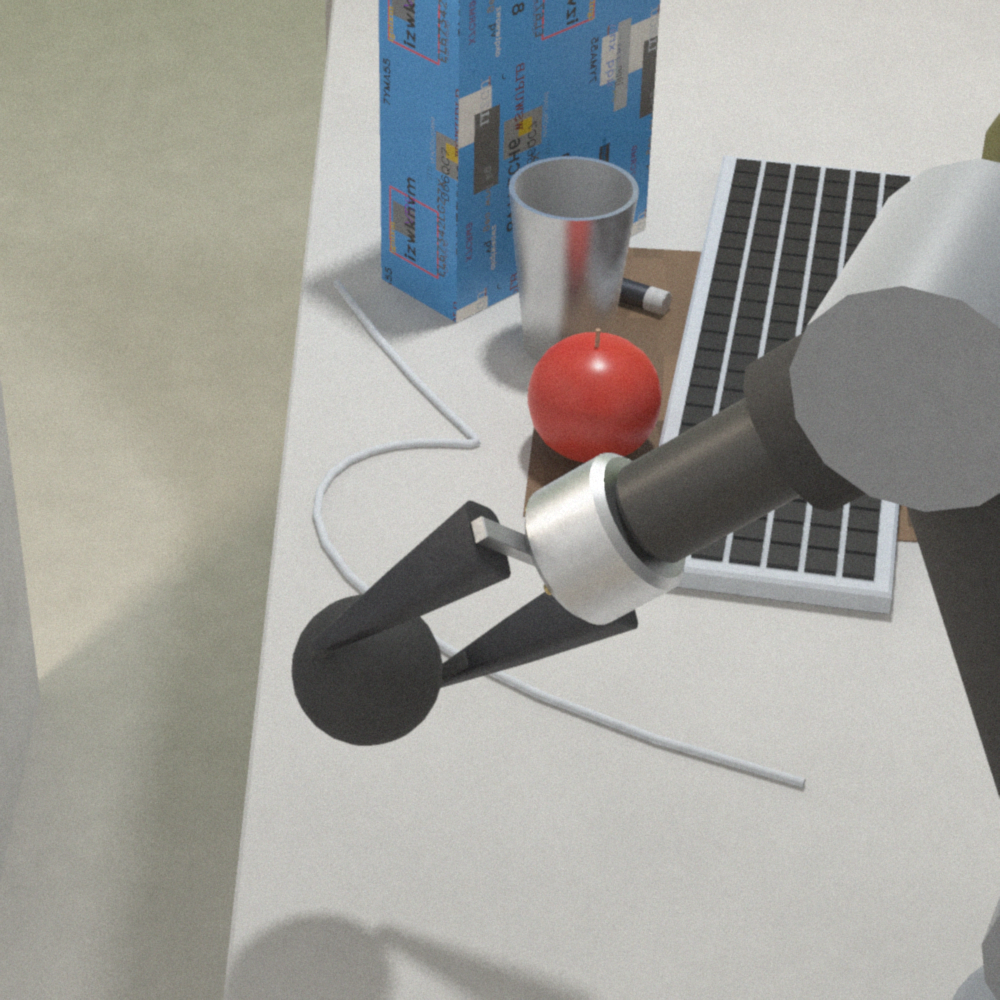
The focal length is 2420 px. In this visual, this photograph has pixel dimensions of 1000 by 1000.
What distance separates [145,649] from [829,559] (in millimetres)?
1248

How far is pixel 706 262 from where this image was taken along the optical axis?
1452mm

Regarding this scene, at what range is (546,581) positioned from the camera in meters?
0.92

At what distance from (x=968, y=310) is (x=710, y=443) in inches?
6.87

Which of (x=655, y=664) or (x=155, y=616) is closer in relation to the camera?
(x=655, y=664)

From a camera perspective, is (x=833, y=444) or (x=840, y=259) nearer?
(x=833, y=444)

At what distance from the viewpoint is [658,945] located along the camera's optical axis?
3.379 ft

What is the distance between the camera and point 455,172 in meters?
1.36

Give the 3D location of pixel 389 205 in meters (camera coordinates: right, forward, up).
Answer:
(-0.065, 1.418, 0.173)

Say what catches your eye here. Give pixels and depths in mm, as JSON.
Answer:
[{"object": "cup", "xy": [570, 250], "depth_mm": 1323}]

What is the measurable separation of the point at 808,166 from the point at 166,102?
1.86 meters

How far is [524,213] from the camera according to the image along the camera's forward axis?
132.2cm

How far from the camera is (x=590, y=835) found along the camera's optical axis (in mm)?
1082

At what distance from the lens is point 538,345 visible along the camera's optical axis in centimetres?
137.7

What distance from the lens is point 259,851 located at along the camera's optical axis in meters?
1.07

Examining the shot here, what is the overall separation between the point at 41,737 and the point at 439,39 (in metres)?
1.11

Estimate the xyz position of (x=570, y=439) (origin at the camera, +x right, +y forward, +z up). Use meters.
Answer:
(0.037, 1.275, 0.032)

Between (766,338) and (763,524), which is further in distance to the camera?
(766,338)
